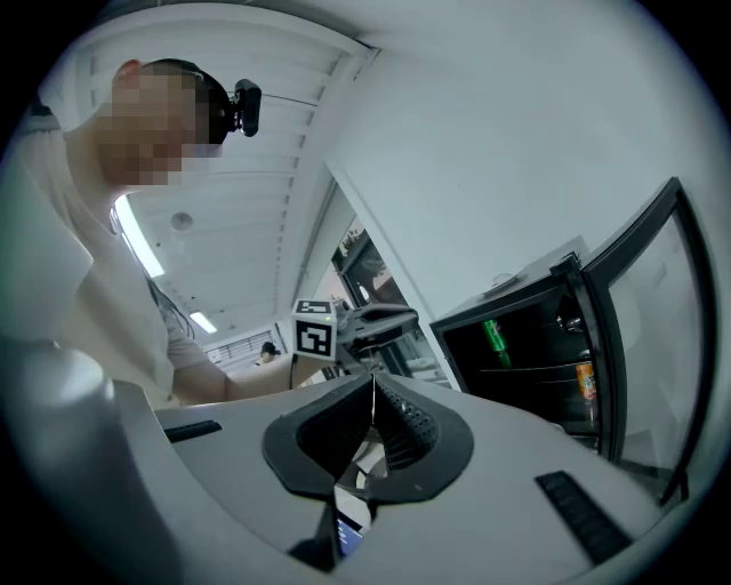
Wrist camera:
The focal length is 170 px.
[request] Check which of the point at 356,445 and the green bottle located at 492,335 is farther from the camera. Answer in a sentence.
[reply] The green bottle located at 492,335 is the more distant one.
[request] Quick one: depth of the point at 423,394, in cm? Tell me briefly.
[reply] 7.7 cm, roughly.
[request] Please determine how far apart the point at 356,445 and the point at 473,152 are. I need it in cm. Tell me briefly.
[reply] 83.9 cm
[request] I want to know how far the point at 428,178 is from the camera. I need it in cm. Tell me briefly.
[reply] Estimated at 66.6 cm.
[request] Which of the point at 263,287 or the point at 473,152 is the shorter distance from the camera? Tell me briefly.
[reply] The point at 473,152, it seems.
